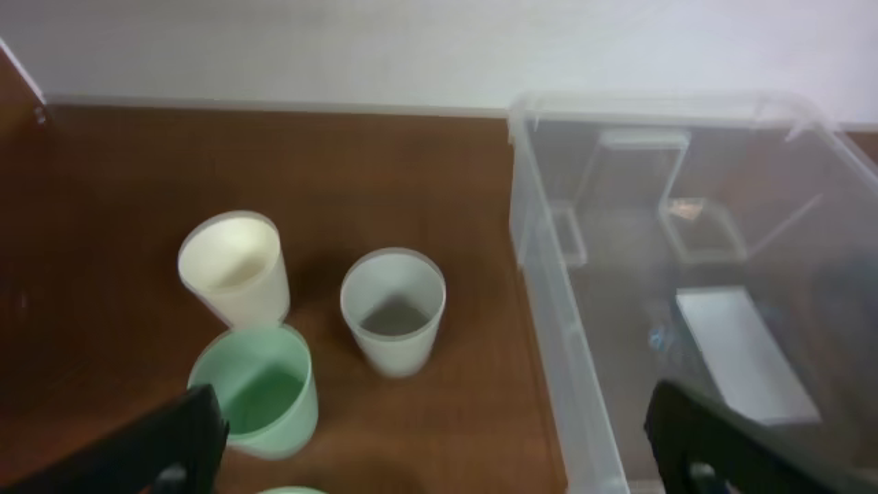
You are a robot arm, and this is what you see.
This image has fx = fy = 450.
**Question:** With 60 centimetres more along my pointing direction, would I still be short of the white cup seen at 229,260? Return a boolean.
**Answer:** False

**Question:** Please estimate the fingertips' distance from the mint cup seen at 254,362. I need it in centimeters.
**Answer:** Roughly 27.6 centimetres.

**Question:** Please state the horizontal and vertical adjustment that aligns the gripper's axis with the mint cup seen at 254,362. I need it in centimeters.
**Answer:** Left 13.8 centimetres; down 14.9 centimetres.

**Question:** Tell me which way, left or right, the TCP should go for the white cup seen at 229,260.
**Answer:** Left.

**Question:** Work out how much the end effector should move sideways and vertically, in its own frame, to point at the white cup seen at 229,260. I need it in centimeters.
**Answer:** Left 18.3 centimetres; down 10.7 centimetres.

